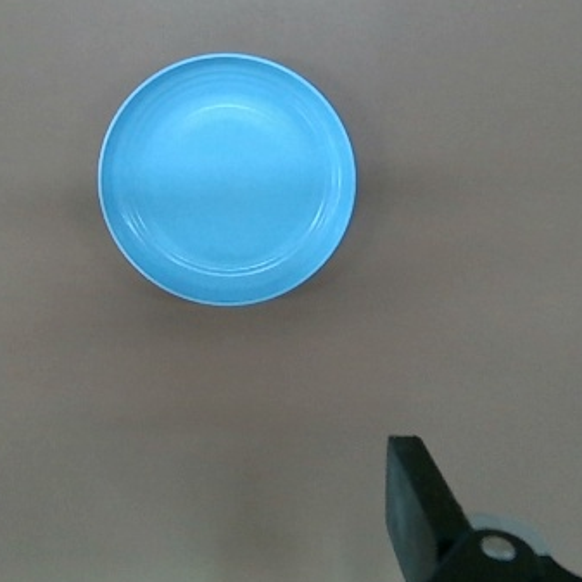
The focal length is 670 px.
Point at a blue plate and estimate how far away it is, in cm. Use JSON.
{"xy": [225, 168], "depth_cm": 52.6}
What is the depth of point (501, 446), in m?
0.579
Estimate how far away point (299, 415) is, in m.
0.578
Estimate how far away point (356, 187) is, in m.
0.533
